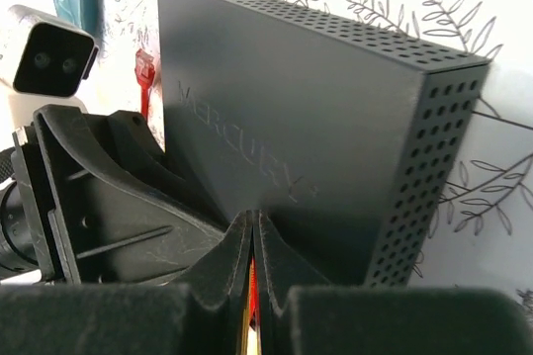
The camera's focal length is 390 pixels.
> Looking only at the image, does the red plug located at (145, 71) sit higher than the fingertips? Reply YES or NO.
YES
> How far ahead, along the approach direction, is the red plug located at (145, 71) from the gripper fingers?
156 mm
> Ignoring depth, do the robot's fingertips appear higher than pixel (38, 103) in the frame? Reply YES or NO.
NO
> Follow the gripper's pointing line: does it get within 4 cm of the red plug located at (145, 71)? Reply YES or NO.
NO
